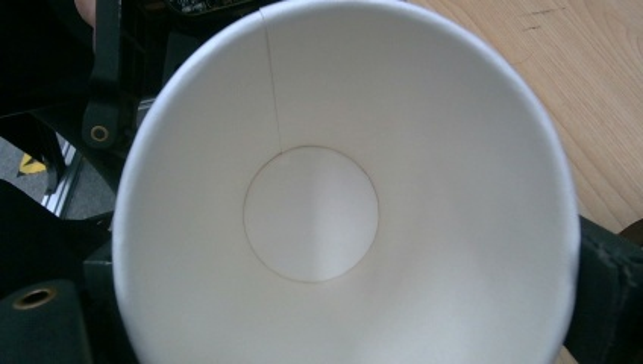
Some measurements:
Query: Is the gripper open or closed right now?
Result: The gripper is open, with its dark parts spread to either side of the cup.
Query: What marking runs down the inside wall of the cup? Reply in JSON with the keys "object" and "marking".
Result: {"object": "cup", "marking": "a thin seam line running from the rim to the base"}
Query: Find which of the point at (589, 120) and the point at (543, 129) lies farther from the camera.
Result: The point at (589, 120)
Query: what depth is the empty cup @ (317, 211) at
Result: About 4.8 inches
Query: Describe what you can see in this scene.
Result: The camera looks straight down into an empty white cup that fills most of the view. Dark gripper parts are visible on the left and right, and a light wooden surface shows at the upper right. At the far left there is a bit of grey floor with something yellow on it.
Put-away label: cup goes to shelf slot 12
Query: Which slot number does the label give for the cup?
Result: Slot 12
